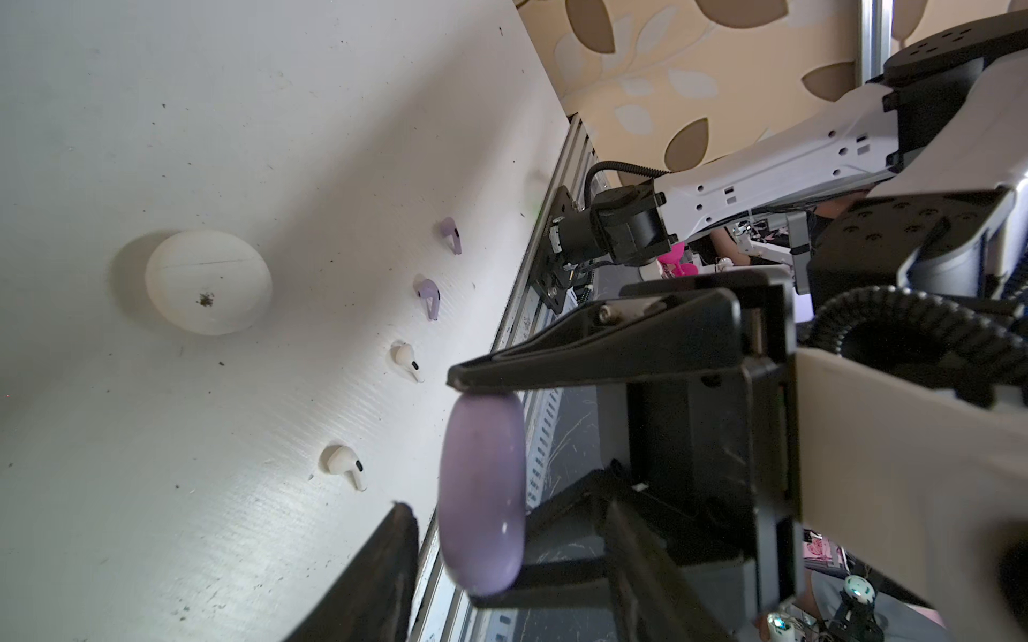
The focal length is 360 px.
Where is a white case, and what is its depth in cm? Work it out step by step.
Position in the image: (208, 281)
Edges: (208, 229), (208, 336)
Span in the image = 336 - 229 = 107 px
Actual span ≈ 4.9 cm
Depth = focal length * actual span / span in the image = 360 * 4.9 / 107 = 16.5 cm
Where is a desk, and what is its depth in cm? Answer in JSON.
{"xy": [222, 111], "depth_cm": 20.2}
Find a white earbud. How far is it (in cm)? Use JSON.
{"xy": [406, 361], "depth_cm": 26.7}
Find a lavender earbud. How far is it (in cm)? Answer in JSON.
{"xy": [449, 232], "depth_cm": 32.8}
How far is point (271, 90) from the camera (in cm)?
22.6
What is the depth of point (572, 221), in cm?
45.6
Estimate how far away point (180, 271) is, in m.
0.16
